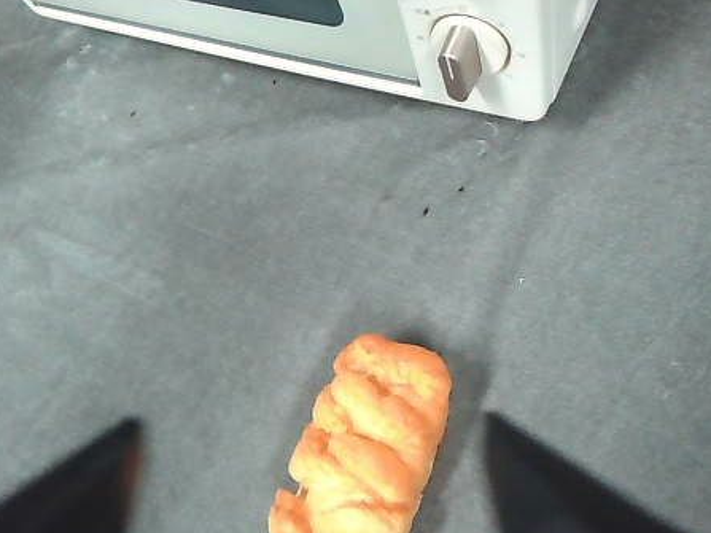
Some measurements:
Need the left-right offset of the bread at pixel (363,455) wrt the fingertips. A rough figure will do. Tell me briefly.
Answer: It's 2cm to the right.
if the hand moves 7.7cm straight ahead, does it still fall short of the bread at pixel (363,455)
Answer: yes
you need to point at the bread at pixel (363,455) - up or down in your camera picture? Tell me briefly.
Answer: The gripper should go down.
